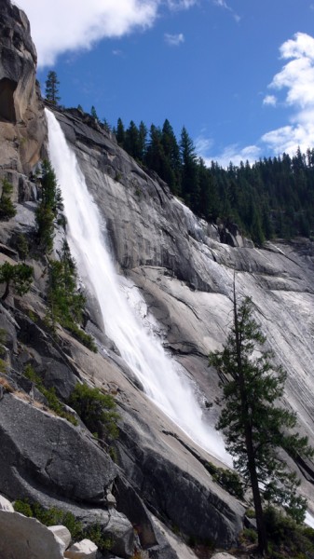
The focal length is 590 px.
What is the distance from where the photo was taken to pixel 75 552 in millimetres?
10398

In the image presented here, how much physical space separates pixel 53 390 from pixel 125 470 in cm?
311

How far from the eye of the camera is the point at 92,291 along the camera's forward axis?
33969mm

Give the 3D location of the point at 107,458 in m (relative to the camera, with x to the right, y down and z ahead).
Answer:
(-1.15, 4.19, 13.77)

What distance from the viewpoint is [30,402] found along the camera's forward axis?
13461 mm

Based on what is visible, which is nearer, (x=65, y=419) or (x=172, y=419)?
(x=65, y=419)

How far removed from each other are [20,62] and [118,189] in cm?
1305

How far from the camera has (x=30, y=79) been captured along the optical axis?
3909 cm

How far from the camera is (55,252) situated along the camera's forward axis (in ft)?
106

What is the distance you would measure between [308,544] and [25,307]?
13574mm

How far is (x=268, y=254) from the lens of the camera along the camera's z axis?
6369 cm

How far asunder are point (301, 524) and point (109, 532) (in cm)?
1235

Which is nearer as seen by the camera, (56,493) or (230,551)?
(56,493)

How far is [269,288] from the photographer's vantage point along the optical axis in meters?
55.3

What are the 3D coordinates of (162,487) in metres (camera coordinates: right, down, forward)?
(0.17, 6.31, 17.89)

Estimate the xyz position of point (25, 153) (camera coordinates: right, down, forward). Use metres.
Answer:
(-8.40, -8.07, 37.72)

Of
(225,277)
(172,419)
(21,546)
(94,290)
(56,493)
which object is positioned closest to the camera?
(21,546)

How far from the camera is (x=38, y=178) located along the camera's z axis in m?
37.2

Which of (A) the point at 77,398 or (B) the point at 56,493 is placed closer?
(B) the point at 56,493

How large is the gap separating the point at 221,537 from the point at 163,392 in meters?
12.5

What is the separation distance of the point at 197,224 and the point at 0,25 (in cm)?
2535

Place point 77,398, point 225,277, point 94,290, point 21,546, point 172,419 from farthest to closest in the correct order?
point 225,277
point 94,290
point 172,419
point 77,398
point 21,546

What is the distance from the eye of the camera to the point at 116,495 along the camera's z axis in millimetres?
14531
